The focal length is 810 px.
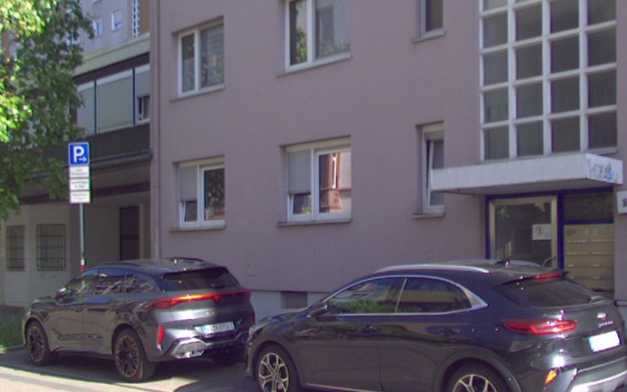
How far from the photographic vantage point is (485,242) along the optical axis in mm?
12019

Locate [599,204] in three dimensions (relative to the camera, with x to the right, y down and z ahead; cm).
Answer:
(438, 13, 1235)

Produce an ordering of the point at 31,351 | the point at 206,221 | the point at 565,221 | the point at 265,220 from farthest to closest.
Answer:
the point at 206,221 → the point at 265,220 → the point at 31,351 → the point at 565,221

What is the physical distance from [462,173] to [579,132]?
2.22m

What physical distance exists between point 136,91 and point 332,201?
8.00 m

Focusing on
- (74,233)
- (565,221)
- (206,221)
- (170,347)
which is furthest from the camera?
(74,233)

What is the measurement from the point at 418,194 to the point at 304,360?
5065 millimetres

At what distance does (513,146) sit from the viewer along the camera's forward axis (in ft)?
41.9

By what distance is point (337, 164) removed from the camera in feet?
56.3

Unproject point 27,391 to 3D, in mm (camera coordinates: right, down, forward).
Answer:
(-3669, 2431, 10191)

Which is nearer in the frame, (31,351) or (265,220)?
(31,351)

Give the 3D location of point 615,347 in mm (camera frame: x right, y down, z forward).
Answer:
(2628, 1276, 6943)

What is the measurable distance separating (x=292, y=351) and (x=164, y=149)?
32.9 feet

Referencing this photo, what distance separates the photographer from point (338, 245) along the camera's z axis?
13.9 m

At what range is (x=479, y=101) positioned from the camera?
1218 cm

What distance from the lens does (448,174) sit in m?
11.1

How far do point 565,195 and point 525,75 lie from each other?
2.71m

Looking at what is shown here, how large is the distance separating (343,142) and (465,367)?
24.5 feet

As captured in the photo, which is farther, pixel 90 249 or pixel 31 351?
pixel 90 249

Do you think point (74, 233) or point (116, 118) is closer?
point (116, 118)

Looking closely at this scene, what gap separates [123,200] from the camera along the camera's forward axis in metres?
23.8

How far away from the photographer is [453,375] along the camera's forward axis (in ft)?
23.3

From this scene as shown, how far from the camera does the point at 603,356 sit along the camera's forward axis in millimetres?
6896
